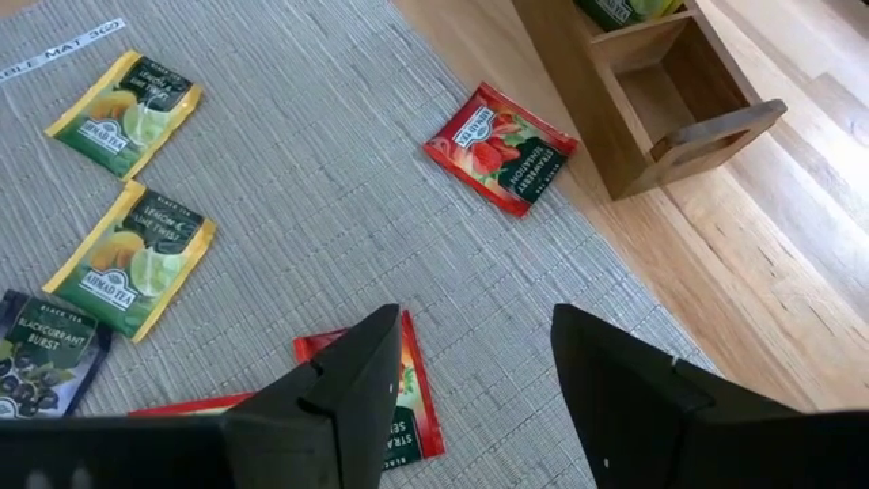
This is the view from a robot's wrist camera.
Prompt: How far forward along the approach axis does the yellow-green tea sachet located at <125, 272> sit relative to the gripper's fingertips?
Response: 12.7 cm forward.

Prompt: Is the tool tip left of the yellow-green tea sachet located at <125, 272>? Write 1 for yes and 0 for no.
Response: 0

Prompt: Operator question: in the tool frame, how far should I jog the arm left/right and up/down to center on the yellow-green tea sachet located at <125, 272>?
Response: 18.7 cm left / 4.5 cm down.

